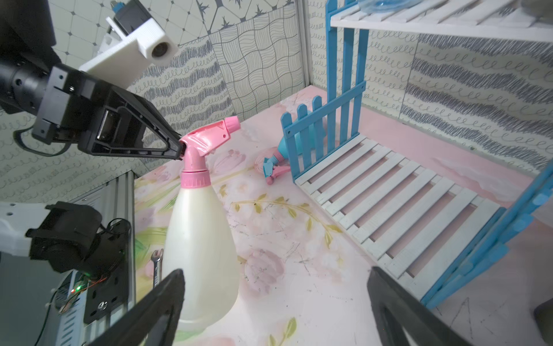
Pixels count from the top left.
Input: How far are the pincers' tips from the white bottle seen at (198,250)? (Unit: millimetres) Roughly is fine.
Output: 129 mm
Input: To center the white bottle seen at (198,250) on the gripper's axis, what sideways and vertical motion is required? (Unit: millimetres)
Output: 77 mm left, 68 mm down
